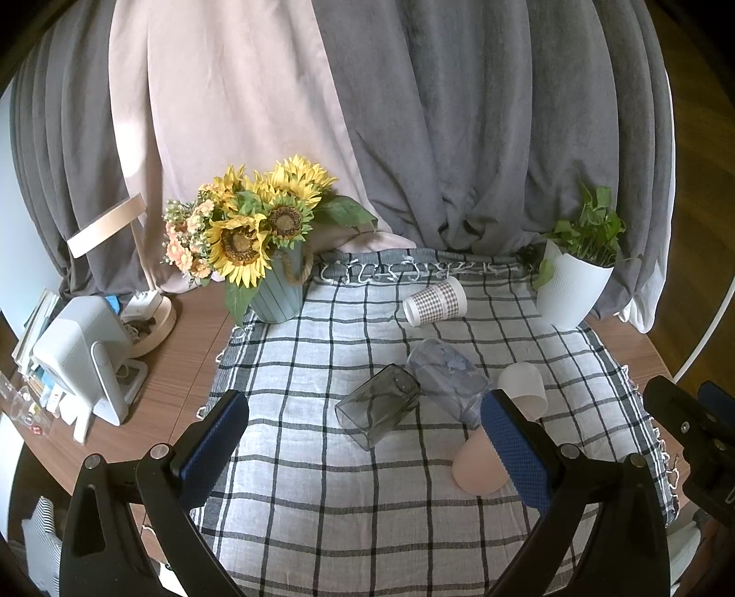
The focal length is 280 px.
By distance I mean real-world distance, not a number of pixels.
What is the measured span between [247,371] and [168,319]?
25.1 cm

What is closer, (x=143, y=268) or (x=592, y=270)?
(x=592, y=270)

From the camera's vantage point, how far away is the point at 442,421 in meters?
0.34

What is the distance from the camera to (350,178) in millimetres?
498

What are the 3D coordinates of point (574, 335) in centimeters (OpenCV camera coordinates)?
(40.4, 4.5, 43.1)

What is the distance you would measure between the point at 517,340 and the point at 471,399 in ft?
0.67

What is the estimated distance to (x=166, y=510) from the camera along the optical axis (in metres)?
0.04

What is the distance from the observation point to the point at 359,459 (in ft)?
1.01

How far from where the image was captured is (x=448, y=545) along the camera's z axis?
0.708 feet

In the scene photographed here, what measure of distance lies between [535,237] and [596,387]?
0.38 m

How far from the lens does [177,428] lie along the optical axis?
335 mm

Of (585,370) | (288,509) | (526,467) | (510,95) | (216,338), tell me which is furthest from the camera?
(216,338)

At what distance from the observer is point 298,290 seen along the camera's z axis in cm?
49.2

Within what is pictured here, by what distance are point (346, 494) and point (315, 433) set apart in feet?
0.30

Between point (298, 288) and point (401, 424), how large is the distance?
0.29 meters

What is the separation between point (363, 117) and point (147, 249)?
56.6cm

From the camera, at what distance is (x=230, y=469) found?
0.955ft

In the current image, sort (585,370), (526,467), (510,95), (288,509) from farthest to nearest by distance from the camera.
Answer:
(585,370) → (510,95) → (288,509) → (526,467)

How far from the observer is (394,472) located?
0.29 m

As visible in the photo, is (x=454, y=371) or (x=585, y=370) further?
(x=585, y=370)

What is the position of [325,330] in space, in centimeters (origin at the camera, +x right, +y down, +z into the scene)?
(-6.6, 3.3, 48.0)

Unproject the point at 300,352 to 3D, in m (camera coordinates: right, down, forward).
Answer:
(-0.102, 0.066, 0.444)

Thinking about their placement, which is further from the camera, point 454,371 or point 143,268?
point 143,268
